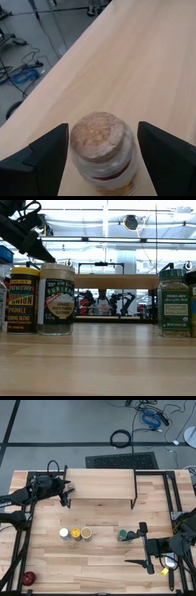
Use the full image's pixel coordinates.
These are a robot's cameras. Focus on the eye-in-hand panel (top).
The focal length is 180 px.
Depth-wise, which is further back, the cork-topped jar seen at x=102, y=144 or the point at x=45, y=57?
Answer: The point at x=45, y=57, by depth.
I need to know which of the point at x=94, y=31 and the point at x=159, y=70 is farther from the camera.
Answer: Looks like the point at x=94, y=31.
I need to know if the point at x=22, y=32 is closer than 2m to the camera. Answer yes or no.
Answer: no
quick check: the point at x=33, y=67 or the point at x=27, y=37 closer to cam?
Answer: Pretty sure it's the point at x=33, y=67.
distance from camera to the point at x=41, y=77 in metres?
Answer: Around 1.90m.
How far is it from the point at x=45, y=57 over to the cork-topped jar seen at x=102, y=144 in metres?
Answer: About 2.27m apart.
